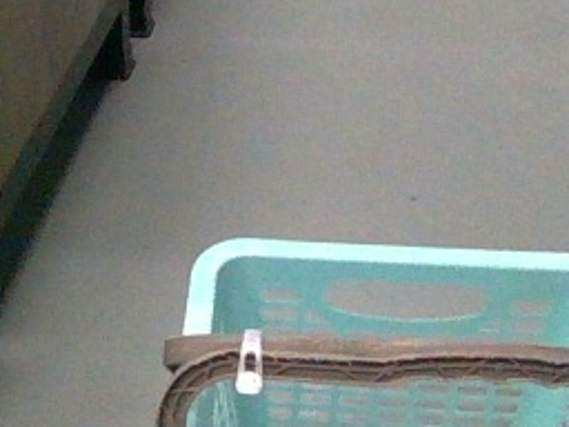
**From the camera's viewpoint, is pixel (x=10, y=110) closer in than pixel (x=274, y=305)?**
no

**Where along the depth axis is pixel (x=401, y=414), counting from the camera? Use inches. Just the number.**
25.5

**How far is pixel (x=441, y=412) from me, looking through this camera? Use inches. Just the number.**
25.4

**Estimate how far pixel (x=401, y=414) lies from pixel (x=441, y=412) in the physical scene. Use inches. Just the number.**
1.1

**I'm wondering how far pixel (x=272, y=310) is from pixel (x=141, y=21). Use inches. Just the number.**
27.2

